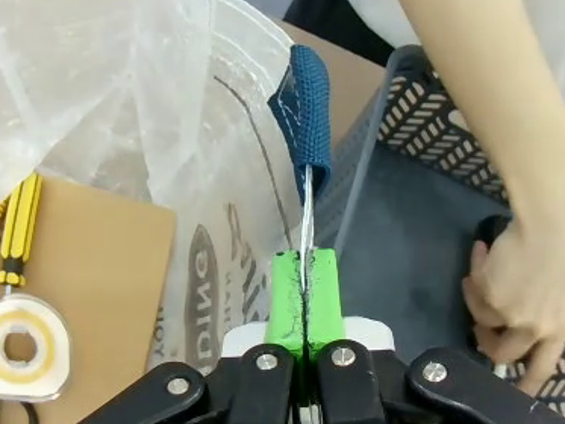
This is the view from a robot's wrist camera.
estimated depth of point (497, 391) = 3.8 inches
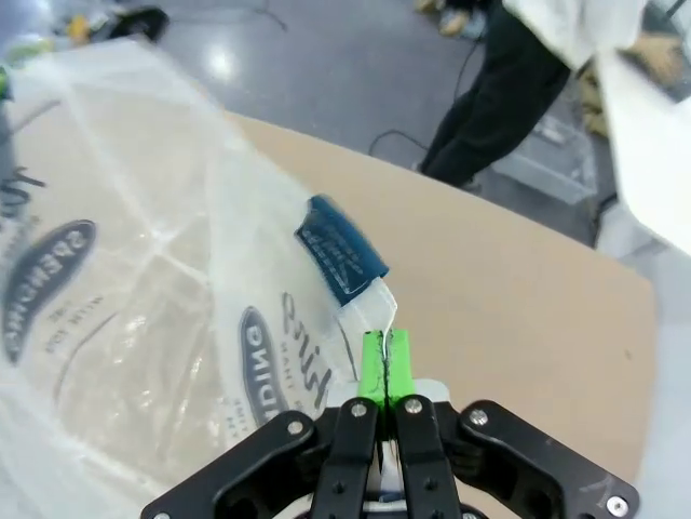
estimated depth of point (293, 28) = 74.7 inches
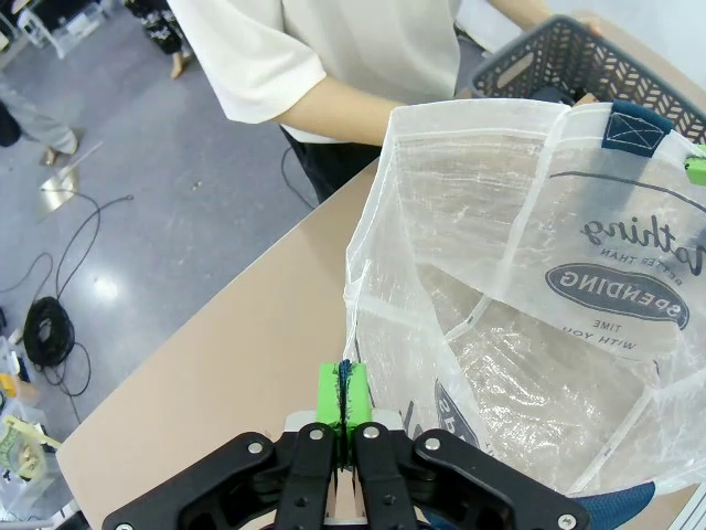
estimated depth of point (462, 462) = 3.5 inches
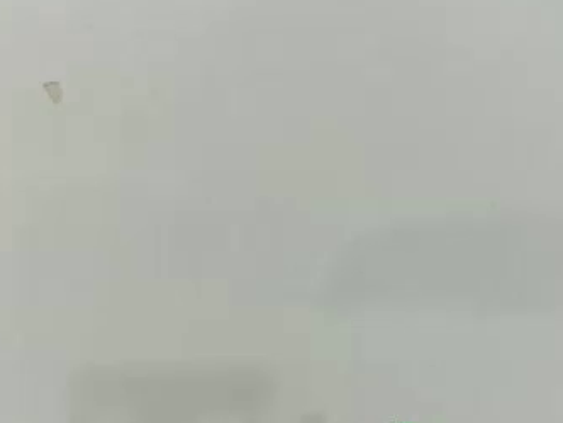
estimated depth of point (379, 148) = 10.6 inches
